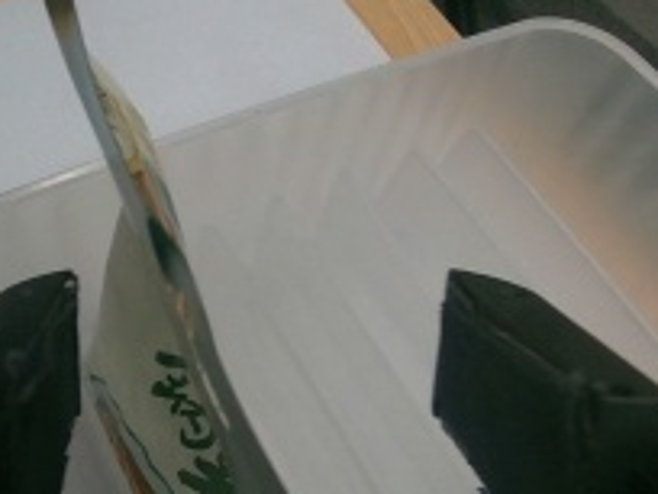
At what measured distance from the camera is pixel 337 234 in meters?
0.258

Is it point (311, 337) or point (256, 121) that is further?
point (311, 337)

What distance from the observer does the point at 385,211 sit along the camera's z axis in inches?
10.33

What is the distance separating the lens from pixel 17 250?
170 mm

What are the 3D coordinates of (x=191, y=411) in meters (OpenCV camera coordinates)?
(-0.029, 0.035, 0.147)

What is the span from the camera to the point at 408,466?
0.243 meters

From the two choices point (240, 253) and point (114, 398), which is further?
point (240, 253)

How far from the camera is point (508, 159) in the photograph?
0.248 m

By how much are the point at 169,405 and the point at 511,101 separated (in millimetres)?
165

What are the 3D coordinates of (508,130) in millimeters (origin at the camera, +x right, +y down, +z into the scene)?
(61, -40, 263)

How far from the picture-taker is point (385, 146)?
24.1 cm

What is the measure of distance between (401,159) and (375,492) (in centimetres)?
11.2

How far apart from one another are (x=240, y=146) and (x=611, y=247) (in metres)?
0.138

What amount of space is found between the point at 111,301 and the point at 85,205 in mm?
30

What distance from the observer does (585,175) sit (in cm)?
26.0

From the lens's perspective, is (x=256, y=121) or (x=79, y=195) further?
(x=256, y=121)

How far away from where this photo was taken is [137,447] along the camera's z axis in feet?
0.523
